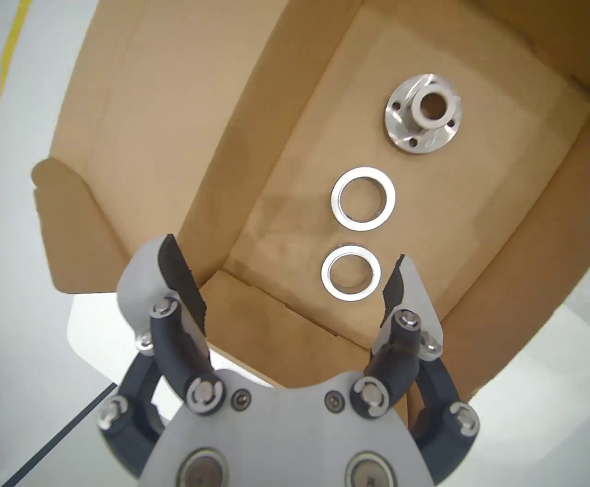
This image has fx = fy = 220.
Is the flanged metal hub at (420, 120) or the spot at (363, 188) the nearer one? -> flanged metal hub at (420, 120)
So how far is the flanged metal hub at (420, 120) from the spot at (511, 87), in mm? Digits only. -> 88
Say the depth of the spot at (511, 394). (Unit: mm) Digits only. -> 204
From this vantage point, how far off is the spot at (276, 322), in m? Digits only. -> 0.189
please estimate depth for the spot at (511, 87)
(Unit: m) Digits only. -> 0.150
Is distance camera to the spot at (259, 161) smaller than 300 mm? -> yes
